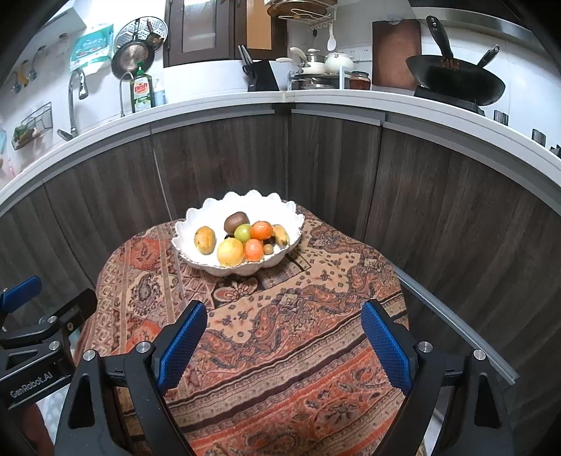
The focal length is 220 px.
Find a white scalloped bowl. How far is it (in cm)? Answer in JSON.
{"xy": [269, 208], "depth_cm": 54.4}
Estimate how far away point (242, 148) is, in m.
0.647
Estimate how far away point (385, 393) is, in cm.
20.5
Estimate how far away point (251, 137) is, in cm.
64.2
